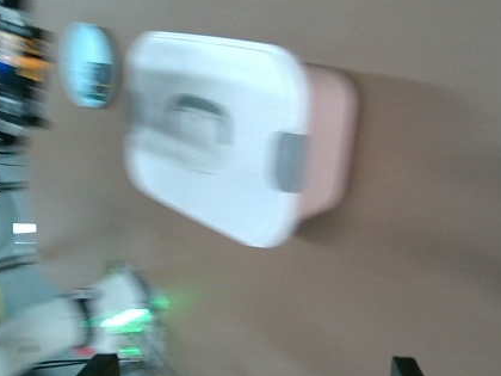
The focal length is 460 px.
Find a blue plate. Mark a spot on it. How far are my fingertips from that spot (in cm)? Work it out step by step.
Where the fingertips would meet: at (260, 368), depth ≈ 16.4 cm
Blue plate: at (87, 65), depth ≈ 108.4 cm
Forward = object depth − fingertip depth = 108.4 − 16.4 = 92.0 cm
Right of the fingertips ≈ -46.8 cm
Down from the fingertips ≈ -37.8 cm
Straight-line distance = √(forward² + right² + down²) = √(92.0² + (-46.8)² + (-37.8)²) = 109.9 cm
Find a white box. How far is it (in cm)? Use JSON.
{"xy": [217, 135], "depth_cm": 58.4}
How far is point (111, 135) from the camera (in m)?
1.075
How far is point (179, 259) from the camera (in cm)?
96.3
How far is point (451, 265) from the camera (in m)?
0.563
